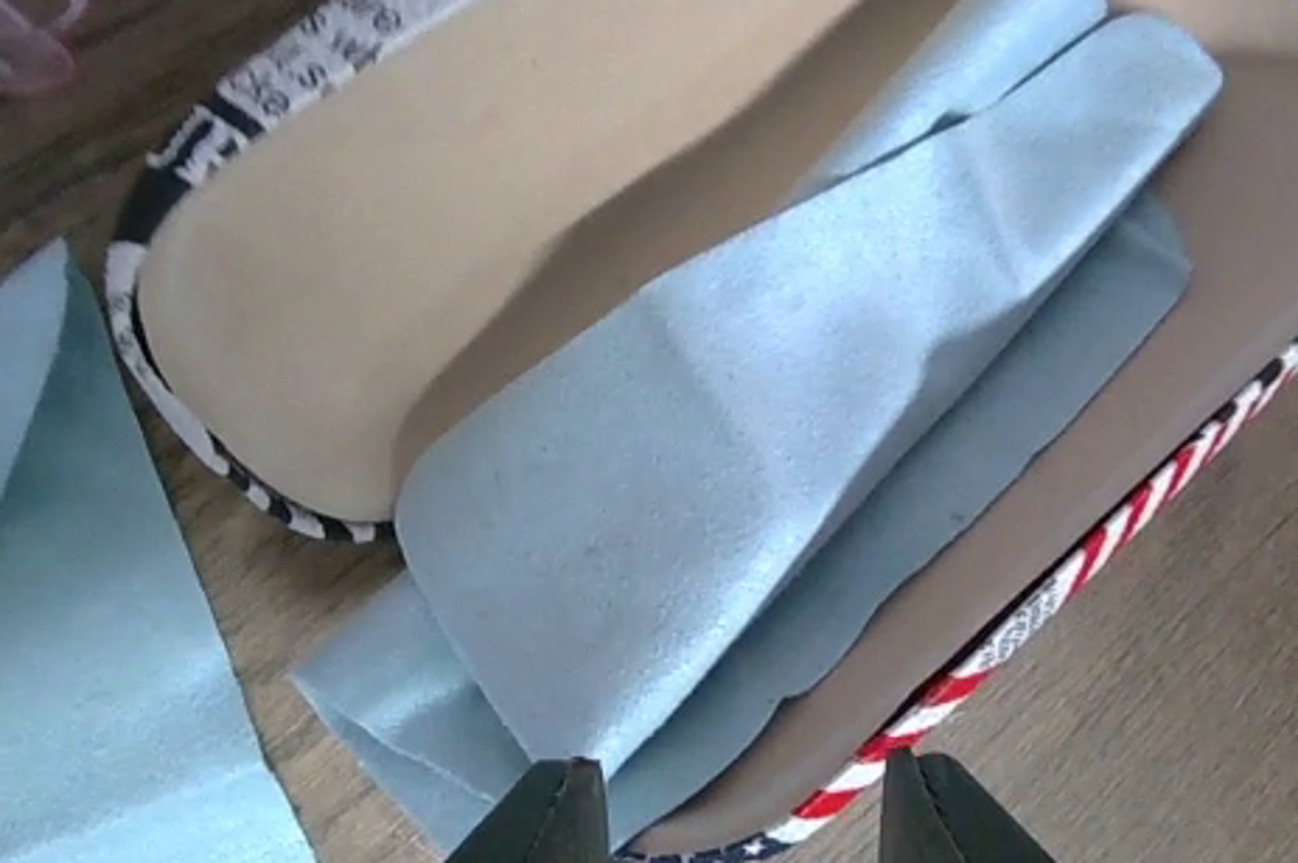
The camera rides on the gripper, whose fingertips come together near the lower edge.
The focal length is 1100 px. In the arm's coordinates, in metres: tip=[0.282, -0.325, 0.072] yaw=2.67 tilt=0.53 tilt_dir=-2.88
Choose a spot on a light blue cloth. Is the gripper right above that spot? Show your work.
Light blue cloth: pixel (668, 525)
Going straight down, the gripper lands at: (651, 725)
Error right in the picture ≈ 0.006 m
Error up in the picture ≈ 0.020 m
Picture right, in the arm's axes = (cos(yaw), sin(yaw)) = (cos(2.67), sin(2.67)) = (-0.891, 0.454)
Picture up, in the arm's axes = (-sin(yaw), cos(yaw)) = (-0.454, -0.891)
Move = error right × picture right + error up × picture up = 0.006 × (-0.891, 0.454) + 0.020 × (-0.454, -0.891) = (-0.014, -0.015) m
Goal = tip + move = (0.282, -0.325) + (-0.014, -0.015) = (0.268, -0.340) m
Length of the move = √((-0.014)² + (-0.015)²) = 0.021 m
Lined up (within 0.02 m)? 0.021 ≥ 0.02, so no
